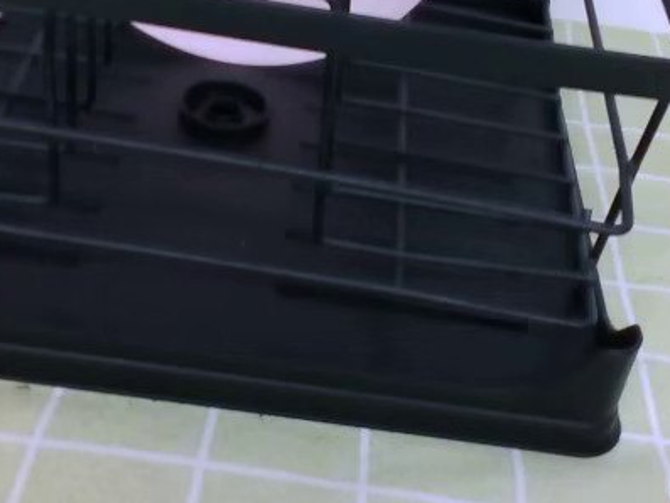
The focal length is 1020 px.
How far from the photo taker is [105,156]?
0.40 metres

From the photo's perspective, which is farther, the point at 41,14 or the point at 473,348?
the point at 41,14

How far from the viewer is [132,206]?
0.38 meters

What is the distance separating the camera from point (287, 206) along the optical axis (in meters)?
0.40

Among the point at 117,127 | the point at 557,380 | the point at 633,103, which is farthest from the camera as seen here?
the point at 633,103

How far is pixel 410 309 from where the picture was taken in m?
0.36

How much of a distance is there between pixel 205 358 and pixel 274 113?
5.93 inches

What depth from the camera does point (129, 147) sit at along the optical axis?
306mm

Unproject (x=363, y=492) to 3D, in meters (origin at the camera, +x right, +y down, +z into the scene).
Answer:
(0.009, 0.074, 0.312)

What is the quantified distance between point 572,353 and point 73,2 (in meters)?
0.20

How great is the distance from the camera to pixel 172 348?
0.33 meters

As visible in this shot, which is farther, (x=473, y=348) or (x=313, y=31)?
(x=473, y=348)

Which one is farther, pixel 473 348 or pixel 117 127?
pixel 117 127

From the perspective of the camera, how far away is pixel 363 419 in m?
0.33

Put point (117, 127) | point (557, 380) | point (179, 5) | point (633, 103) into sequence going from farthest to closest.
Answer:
point (633, 103)
point (117, 127)
point (557, 380)
point (179, 5)

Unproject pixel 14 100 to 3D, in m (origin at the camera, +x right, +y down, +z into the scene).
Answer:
(-0.129, -0.061, 0.417)

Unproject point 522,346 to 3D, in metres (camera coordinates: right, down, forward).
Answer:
(0.064, 0.033, 0.353)

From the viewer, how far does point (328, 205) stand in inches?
15.73

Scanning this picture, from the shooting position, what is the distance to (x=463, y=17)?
20.93 inches

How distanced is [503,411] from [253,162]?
11.3 centimetres

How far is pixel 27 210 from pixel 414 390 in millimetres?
153

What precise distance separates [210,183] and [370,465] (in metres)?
0.14

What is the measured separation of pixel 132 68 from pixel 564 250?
0.20m
